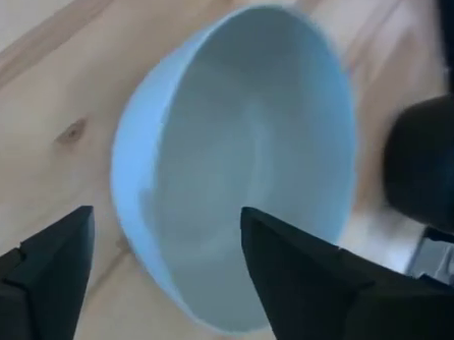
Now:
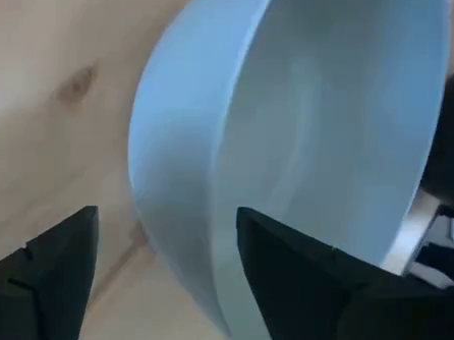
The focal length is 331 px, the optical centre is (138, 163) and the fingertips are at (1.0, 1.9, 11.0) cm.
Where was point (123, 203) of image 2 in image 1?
[111, 218]
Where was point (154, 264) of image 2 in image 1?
[138, 269]
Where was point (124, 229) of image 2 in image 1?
[112, 239]
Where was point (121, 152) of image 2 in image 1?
[105, 179]
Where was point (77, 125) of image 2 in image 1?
[74, 162]
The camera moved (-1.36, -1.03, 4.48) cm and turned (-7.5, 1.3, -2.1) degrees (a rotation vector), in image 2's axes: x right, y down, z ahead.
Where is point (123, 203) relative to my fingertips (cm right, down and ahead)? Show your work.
In image 1: (111, 218)
Lens distortion: small
Corrected for the turn = (111, 218) rotated by (7.5, -1.3, 2.1) degrees = (103, 173)
Disparity in y = 173 - 203 = -30 px
Pixels from centre = 173 - 163 = 10 px
Depth = (focal length · move down - pixels from centre · move ahead) / disparity = (331 · (-1.03) - 10 · 4.48) / (-30) = (-340.93 - 44.8) / (-30) = -385.73 / (-30) = 12.9 cm
Right of the camera = (x - centre x) · depth / focal length = (123 - 138) · 12.9 / 331 = -0.6 cm
Down from the camera = (y - centre y) · depth / focal length = (203 - 163) · 12.9 / 331 = 1.6 cm
From the fingertips = (right, down, depth) - fingertips = (-0.6, 1.6, 12.9) - (1.0, 1.9, 11.0) = (-1.6, -0.3, 1.9) cm
If I closed now, would that point be between the fingertips? no
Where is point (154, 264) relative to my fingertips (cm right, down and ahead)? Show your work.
In image 1: (138, 269)
Lens distortion: small
Corrected for the turn = (138, 269) rotated by (7.5, -1.3, 2.1) degrees = (128, 223)
Disparity in y = 223 - 264 = -41 px
Pixels from centre = 223 - 163 = 60 px
Depth = (focal length · move down - pixels from centre · move ahead) / disparity = (331 · (-1.03) - 60 · 4.48) / (-41) = (-340.93 - 268.8) / (-41) = -609.73 / (-41) = 14.9 cm
Right of the camera = (x - centre x) · depth / focal length = (154 - 138) · 14.9 / 331 = 0.7 cm
Down from the camera = (y - centre y) · depth / focal length = (264 - 163) · 14.9 / 331 = 4.5 cm
From the fingertips = (right, down, depth) - fingertips = (0.7, 4.5, 14.9) - (1.0, 1.9, 11.0) = (-0.3, 2.6, 3.9) cm
If I closed now, would that point be between the fingertips? no
